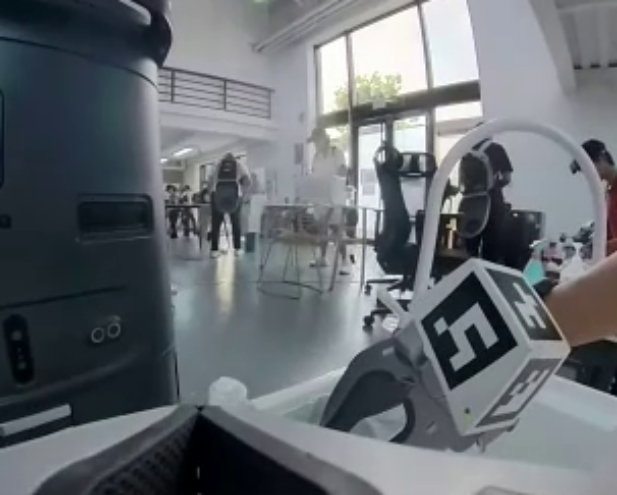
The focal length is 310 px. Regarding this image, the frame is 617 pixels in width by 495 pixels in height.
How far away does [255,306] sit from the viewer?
7.471ft

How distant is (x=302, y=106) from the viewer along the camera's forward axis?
6332 millimetres

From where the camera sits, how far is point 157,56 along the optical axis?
40.5 centimetres

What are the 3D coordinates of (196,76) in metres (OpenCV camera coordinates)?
(-1.927, -3.348, 5.243)

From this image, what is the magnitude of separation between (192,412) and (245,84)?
23.028 ft

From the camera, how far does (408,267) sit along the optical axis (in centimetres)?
227.0

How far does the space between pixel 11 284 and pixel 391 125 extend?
6.04 metres

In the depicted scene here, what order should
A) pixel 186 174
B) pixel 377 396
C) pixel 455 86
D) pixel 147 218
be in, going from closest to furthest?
1. pixel 377 396
2. pixel 147 218
3. pixel 455 86
4. pixel 186 174

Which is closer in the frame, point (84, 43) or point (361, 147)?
point (84, 43)

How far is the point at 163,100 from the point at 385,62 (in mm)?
4032

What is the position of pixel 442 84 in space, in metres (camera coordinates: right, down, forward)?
(2.218, -2.472, 4.723)

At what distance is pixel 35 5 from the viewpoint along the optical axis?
21.0 centimetres

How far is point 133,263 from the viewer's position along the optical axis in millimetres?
380

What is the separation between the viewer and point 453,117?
189.15 inches

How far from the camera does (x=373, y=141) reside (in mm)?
5837

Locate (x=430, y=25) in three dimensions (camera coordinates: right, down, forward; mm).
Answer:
(2178, -3445, 4562)

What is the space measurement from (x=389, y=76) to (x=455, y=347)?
241.11 inches

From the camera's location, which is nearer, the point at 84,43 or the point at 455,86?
the point at 84,43

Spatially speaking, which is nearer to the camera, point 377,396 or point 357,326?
point 377,396

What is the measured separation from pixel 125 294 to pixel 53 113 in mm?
259

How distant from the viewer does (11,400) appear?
0.22 metres

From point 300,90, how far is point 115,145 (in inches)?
264.37

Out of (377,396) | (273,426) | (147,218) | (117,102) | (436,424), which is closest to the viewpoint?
(273,426)
